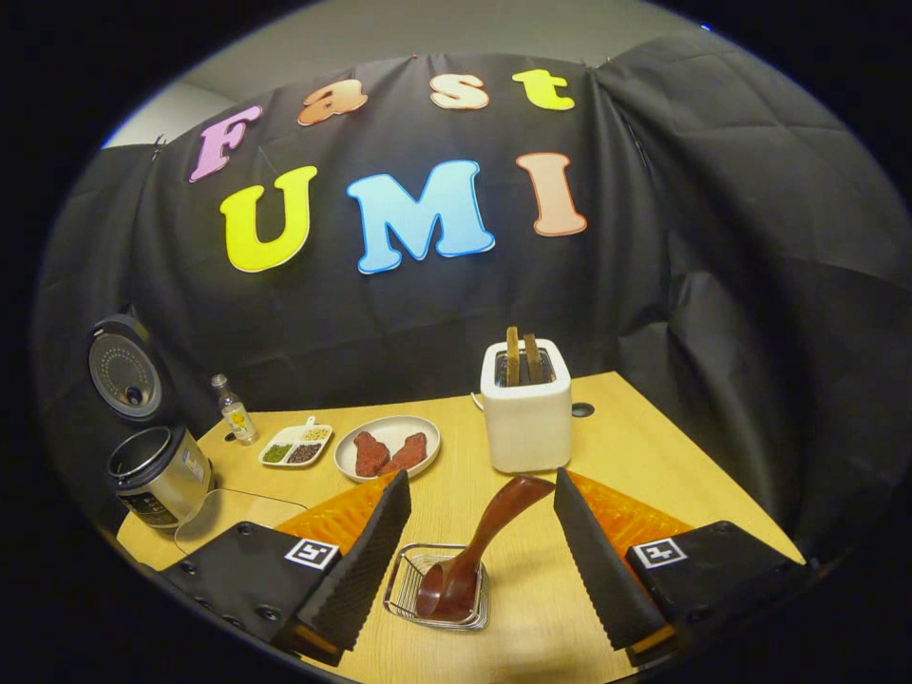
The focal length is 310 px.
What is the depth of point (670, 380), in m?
0.78
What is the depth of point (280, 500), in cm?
37.6
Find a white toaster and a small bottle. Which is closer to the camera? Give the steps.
White toaster: at (529, 419), depth ≈ 37.3 cm
Small bottle: at (234, 411), depth ≈ 52.3 cm
Depths: 37.3 < 52.3
Closer: white toaster
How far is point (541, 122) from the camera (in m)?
0.70
